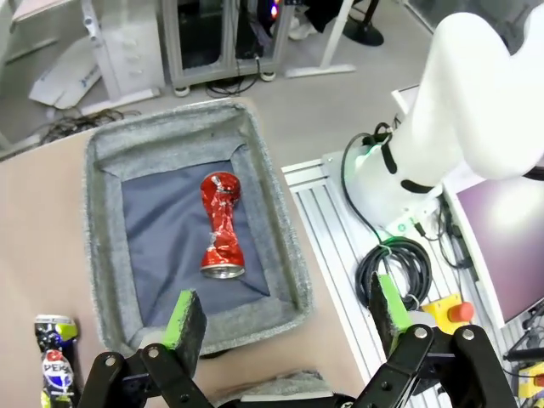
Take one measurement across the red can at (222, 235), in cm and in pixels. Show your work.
True size ≈ 13.3 cm
Edges: (222, 172), (222, 278)
Size in pixels = 278 - 172 = 106 px
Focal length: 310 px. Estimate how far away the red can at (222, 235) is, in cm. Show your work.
Distance from the camera = focal length * true size / size in pixels = 310 * 13.3 / 106 = 38.9 cm
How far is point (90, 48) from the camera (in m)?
1.503
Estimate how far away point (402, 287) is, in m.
0.544
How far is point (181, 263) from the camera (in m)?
0.374
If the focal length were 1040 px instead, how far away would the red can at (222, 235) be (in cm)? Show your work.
Distance from the camera = focal length * true size / size in pixels = 1040 * 13.3 / 106 = 130.5 cm
